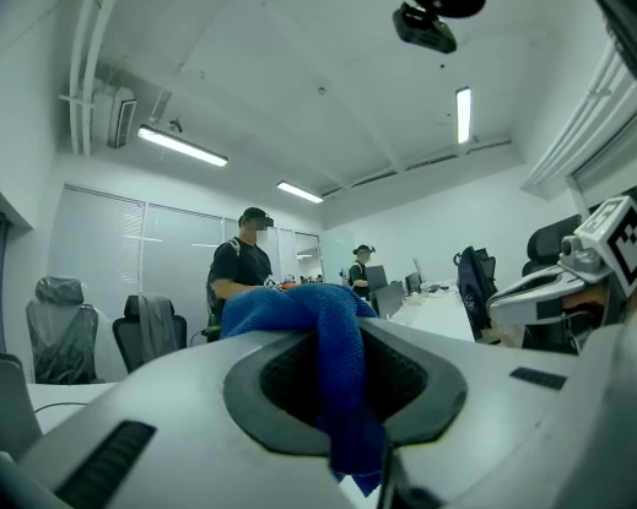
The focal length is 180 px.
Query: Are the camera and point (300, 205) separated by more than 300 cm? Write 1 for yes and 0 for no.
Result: 1
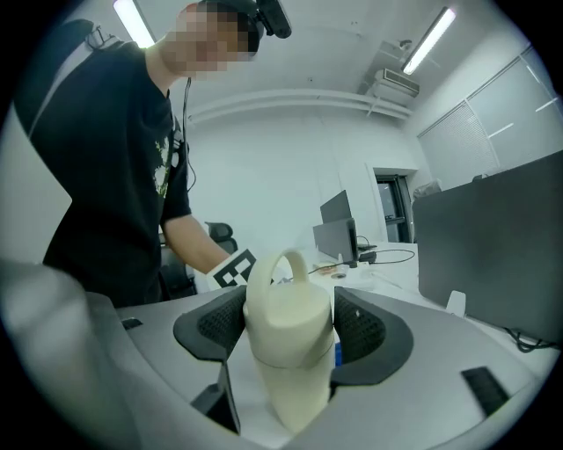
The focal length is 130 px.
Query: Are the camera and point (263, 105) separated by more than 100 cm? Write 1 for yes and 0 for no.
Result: 1
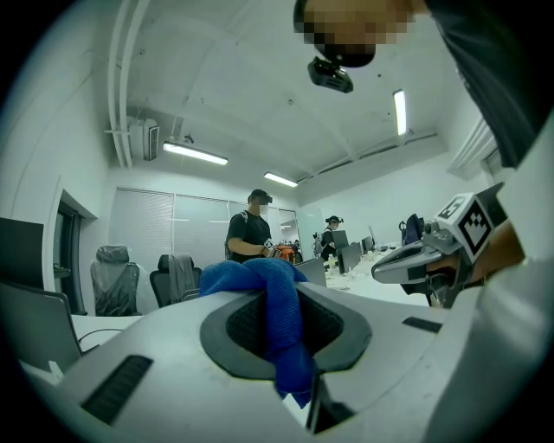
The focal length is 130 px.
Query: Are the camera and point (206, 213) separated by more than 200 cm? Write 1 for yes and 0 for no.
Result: 1
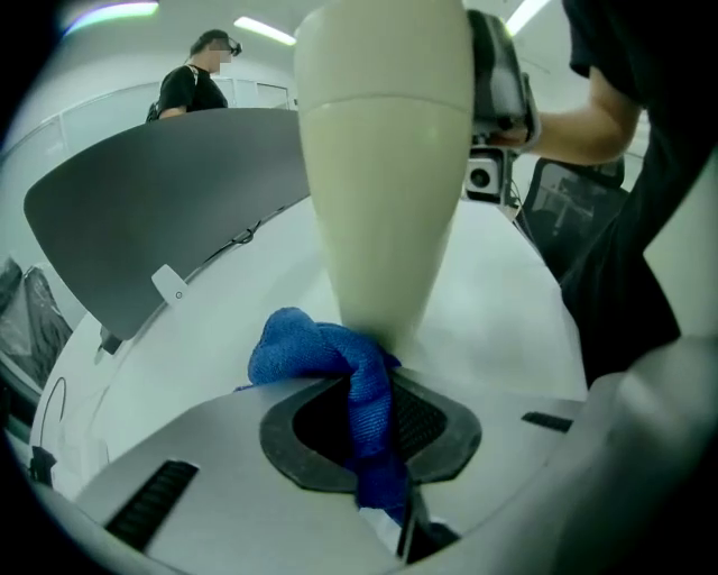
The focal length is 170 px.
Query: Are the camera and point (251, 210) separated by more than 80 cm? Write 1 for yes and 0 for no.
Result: 0
